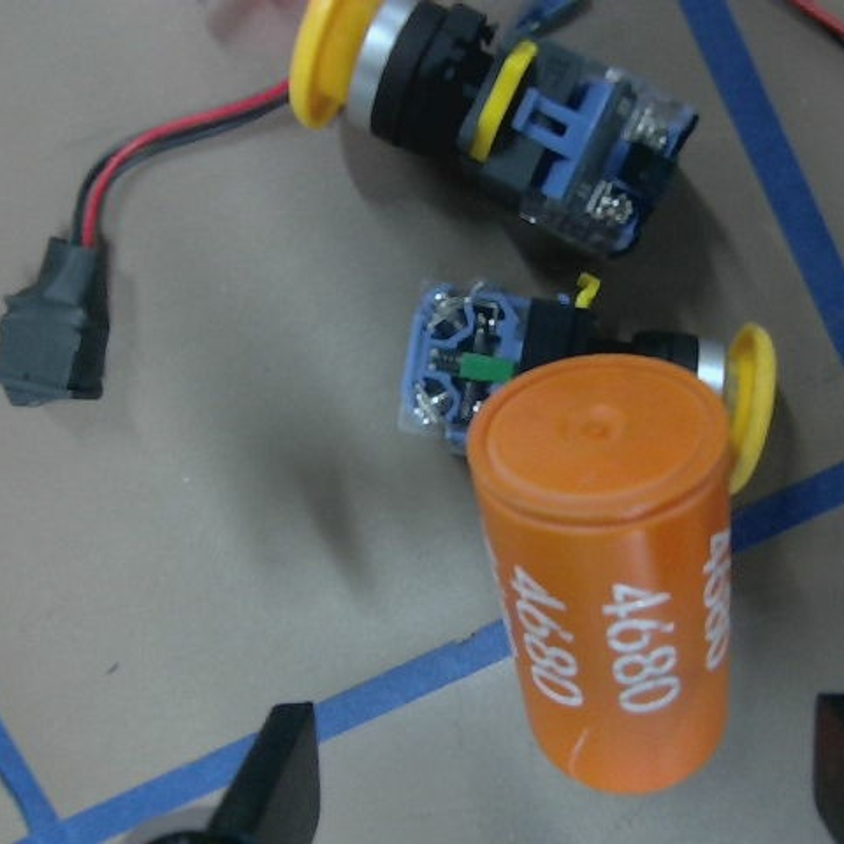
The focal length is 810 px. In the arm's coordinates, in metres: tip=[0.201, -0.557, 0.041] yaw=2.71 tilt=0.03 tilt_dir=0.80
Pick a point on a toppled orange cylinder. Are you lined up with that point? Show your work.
Toppled orange cylinder: at (605, 579)
Going straight down, the gripper lands at: (558, 716)
Offset right in the image ~ 0.007 m
Offset up in the image ~ 0.035 m
Image right, in the arm's axes = (cos(yaw), sin(yaw)) = (cos(2.71), sin(2.71)) = (-0.908, 0.418)
Image up, in the arm's axes = (-sin(yaw), cos(yaw)) = (-0.418, -0.908)
Move = offset right * image right + offset up * image up = 0.007 * (-0.908, 0.418) + 0.035 * (-0.418, -0.908) = (-0.021, -0.029) m
New position = tip + move = (0.201, -0.557) + (-0.021, -0.029) = (0.180, -0.586) m
Length of the move = sqrt((-0.021)**2 + (-0.029)**2) = 0.036 m
Lined up (within 0.02 m)? 0.036 >= 0.02, so no
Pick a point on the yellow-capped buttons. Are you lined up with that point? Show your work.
Yellow-capped buttons: at (473, 106)
Going straight down, the gripper lands at: (558, 716)
Offset right in the image ~ -0.015 m
Offset up in the image ~ 0.119 m
Image right, in the arm's axes = (cos(yaw), sin(yaw)) = (cos(2.71), sin(2.71)) = (-0.908, 0.418)
Image up, in the arm's axes = (-sin(yaw), cos(yaw)) = (-0.418, -0.908)
Move = offset right * image right + offset up * image up = -0.015 * (-0.908, 0.418) + 0.119 * (-0.418, -0.908) = (-0.036, -0.114) m
New position = tip + move = (0.201, -0.557) + (-0.036, -0.114) = (0.165, -0.671) m
Length of the move = sqrt((-0.036)**2 + (-0.114)**2) = 0.120 m
Lined up (within 0.02 m)? 0.120 >= 0.02, so no
